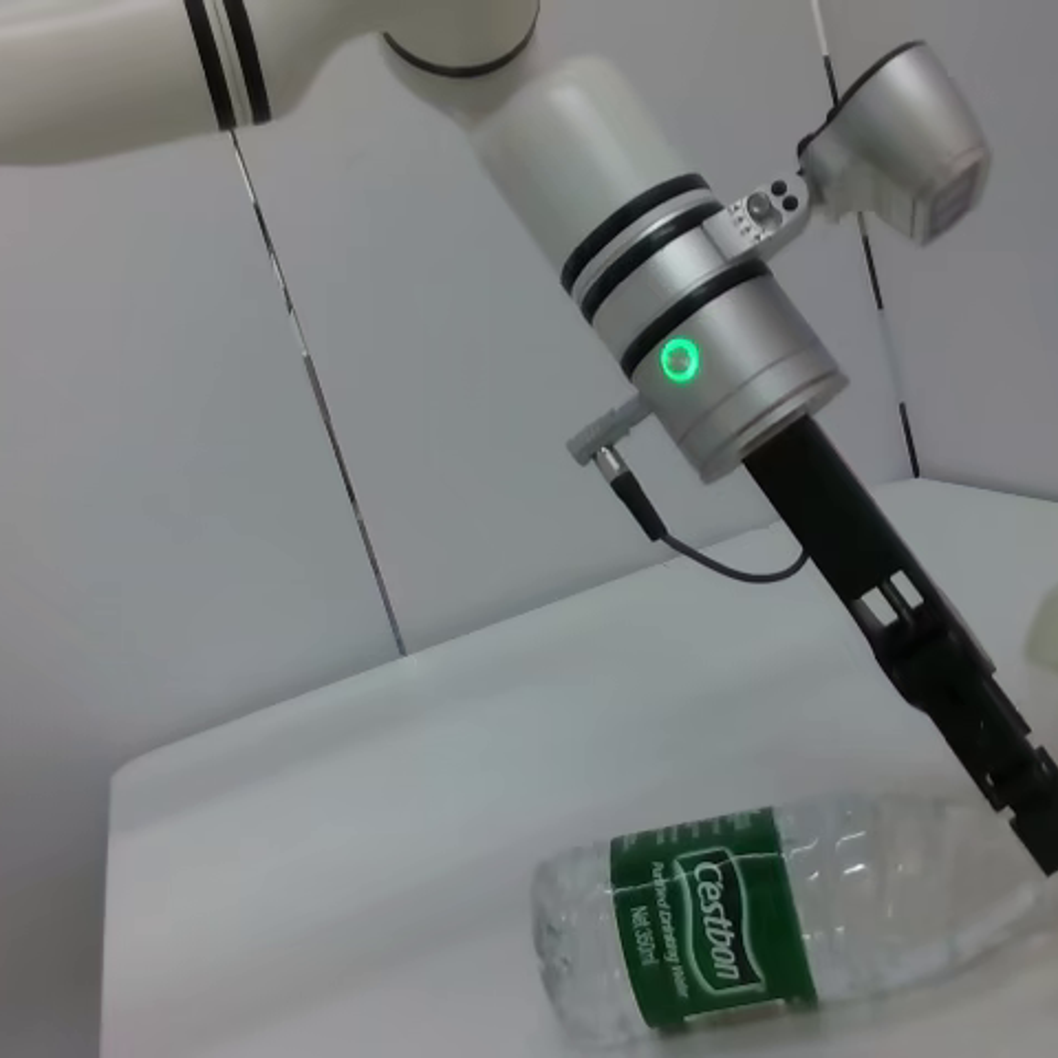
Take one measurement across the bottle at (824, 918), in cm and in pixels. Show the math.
True span ≈ 6.0 cm
Opposite edges: (803, 801), (840, 1000)
Span in the image = √((840 − 803)² + (1000 − 801)²) = 202 px
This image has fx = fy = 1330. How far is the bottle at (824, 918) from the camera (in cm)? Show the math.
Depth = focal length × true span / span in the image = 1330 × 6.0 / 202 = 39.5 cm
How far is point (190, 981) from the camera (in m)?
0.567
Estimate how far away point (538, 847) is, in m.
0.592
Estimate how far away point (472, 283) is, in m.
0.896
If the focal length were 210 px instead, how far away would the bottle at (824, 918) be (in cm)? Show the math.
Depth = focal length × true span / span in the image = 210 × 6.0 / 202 = 6.2 cm
